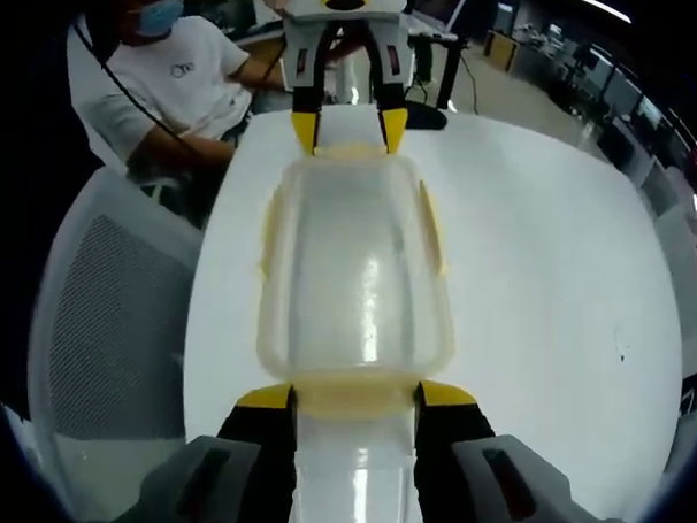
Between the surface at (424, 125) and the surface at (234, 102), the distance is 56.2 centimetres.
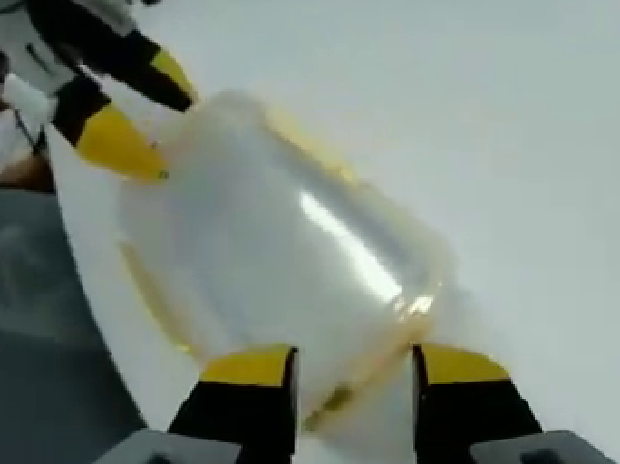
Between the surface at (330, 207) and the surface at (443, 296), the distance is 8.9 centimetres.
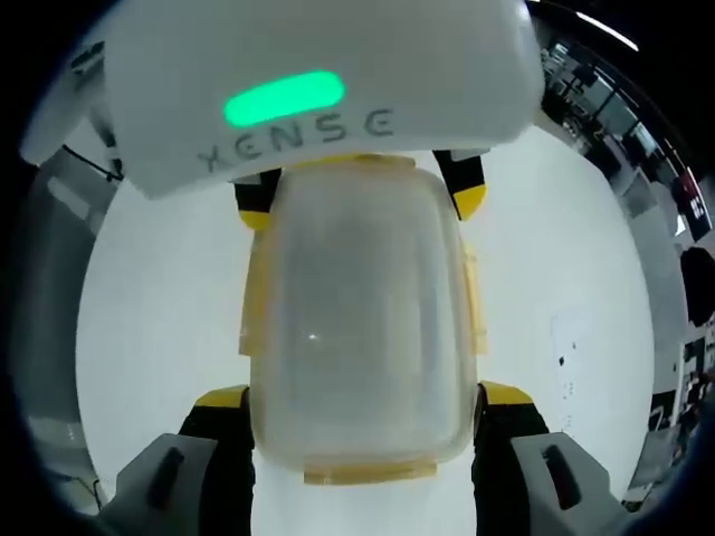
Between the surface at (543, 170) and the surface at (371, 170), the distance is 39.1 centimetres.
